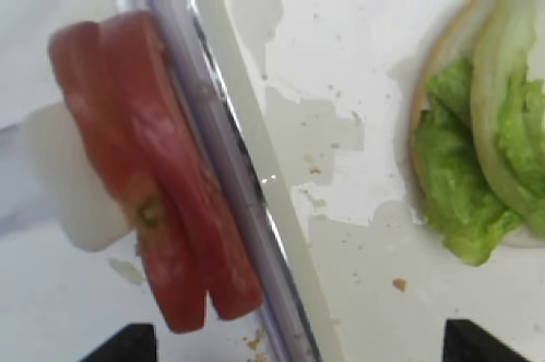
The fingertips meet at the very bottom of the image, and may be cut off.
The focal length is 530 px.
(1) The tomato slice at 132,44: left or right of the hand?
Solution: For the tomato slice at 132,44, it's left.
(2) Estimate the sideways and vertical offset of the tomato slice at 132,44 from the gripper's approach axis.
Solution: It's 41 millimeters to the left and 66 millimeters up in the gripper's frame.
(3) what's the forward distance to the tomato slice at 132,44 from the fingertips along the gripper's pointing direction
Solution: That'd be 37 millimeters.
